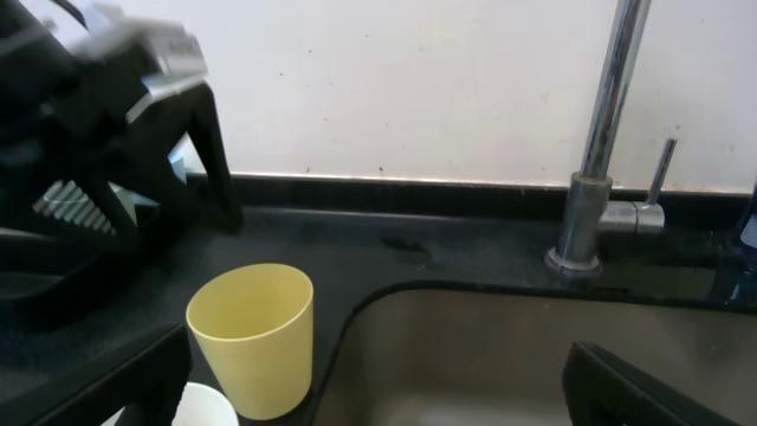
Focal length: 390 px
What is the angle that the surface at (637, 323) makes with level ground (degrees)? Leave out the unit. 58
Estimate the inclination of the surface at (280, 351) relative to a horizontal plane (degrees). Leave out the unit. 89
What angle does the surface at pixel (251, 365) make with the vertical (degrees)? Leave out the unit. 0
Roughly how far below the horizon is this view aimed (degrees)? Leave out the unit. 28
